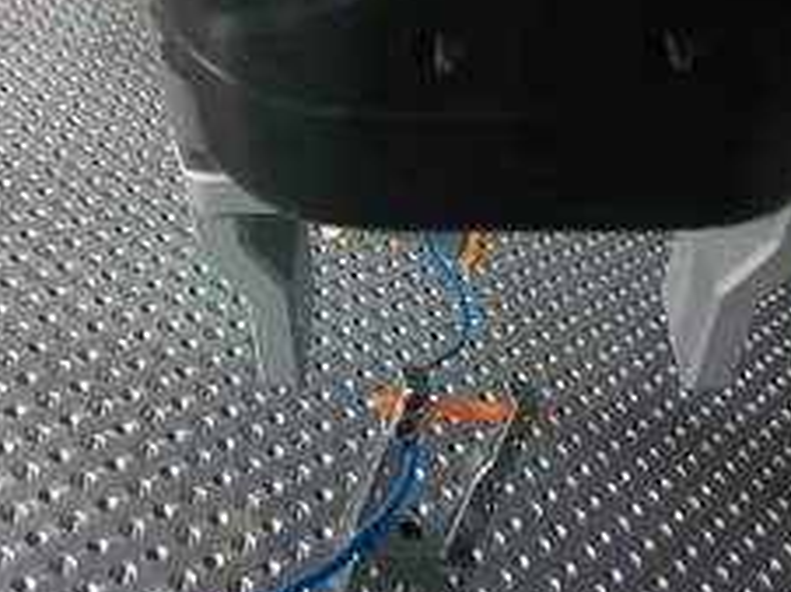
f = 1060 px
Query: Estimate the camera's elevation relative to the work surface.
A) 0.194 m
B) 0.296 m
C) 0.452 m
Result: B
